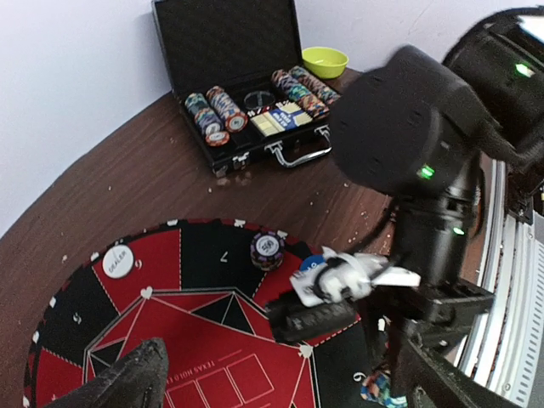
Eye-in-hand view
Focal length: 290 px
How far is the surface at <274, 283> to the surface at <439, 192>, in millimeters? 239 millimeters
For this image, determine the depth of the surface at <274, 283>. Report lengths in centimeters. 33.6 centimeters
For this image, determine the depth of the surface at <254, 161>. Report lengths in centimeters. 44.7 centimeters
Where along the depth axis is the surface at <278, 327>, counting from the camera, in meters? 0.158 meters
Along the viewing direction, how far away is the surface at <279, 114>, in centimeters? 48.7 centimeters
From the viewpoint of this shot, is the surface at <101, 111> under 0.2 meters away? no
